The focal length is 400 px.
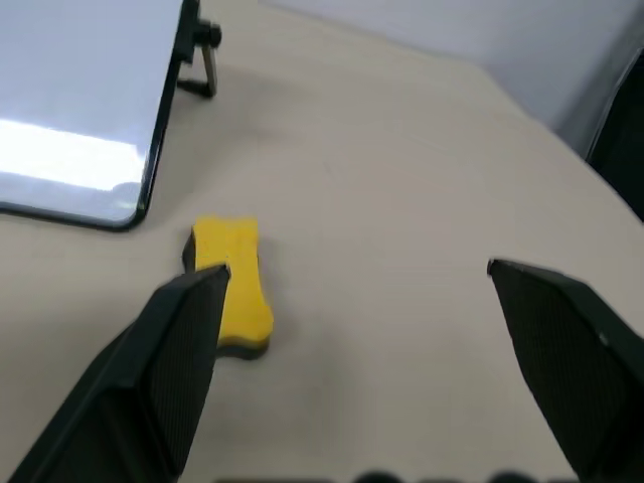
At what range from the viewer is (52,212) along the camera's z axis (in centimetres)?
18.3

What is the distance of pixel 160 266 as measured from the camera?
0.186 meters

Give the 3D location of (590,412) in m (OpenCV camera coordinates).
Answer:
(0.047, 0.029, 0.068)

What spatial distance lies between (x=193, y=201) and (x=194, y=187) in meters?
0.012

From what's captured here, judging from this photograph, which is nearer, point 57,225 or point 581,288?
point 581,288

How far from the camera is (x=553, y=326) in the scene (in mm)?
77

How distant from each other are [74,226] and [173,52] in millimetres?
103

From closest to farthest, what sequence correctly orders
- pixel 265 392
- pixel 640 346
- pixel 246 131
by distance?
pixel 640 346
pixel 265 392
pixel 246 131

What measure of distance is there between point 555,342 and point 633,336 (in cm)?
1.4

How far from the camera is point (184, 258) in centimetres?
18.6

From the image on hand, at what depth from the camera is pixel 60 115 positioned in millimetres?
189

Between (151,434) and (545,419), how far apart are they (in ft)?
0.248

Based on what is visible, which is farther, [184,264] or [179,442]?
[184,264]

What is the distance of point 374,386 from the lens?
17.3 cm

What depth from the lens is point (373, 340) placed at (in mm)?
190

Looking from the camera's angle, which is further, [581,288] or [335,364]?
[335,364]

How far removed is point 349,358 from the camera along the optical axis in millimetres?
181

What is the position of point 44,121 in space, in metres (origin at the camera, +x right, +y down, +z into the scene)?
(-0.130, -0.057, 0.186)

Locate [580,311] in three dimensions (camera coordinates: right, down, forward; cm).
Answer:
(4.6, 1.2, 6.9)

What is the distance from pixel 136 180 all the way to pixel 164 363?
0.154 metres

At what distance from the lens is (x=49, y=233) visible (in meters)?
0.180

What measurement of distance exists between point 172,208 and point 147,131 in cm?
4.1

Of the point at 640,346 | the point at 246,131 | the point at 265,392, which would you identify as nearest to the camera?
the point at 640,346
